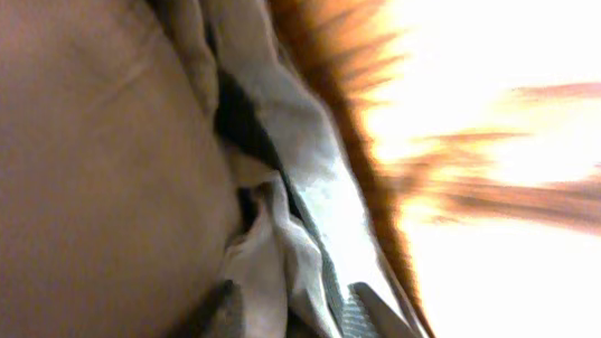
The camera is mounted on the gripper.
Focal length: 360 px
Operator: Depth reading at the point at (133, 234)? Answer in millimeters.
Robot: From the viewpoint of this photo, the point at (133, 234) is 70 millimeters away.
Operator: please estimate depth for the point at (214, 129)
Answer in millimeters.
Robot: The point at (214, 129) is at a depth of 113 millimeters.
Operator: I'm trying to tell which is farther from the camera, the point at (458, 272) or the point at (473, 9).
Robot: Ranking the point at (458, 272) and the point at (473, 9) by depth, the farther comes out as the point at (458, 272).
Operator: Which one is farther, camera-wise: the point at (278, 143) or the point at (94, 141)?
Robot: Of the point at (278, 143) and the point at (94, 141), the camera is farther from the point at (278, 143).
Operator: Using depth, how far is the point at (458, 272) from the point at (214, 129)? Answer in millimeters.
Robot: The point at (458, 272) and the point at (214, 129) sit about 83 millimeters from each other.
